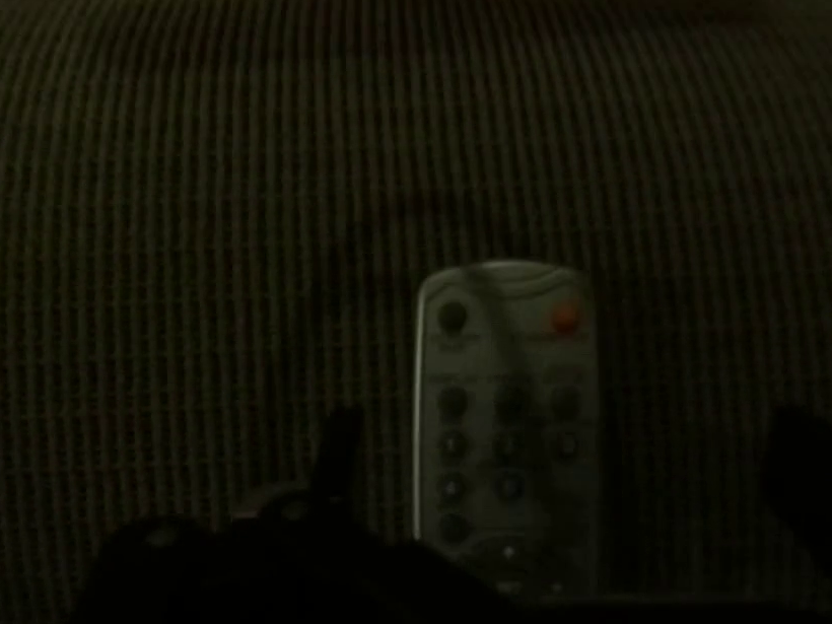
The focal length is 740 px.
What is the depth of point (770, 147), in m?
0.215
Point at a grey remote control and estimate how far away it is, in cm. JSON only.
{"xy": [506, 383], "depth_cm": 19.2}
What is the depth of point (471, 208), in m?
0.210
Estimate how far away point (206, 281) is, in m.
0.207
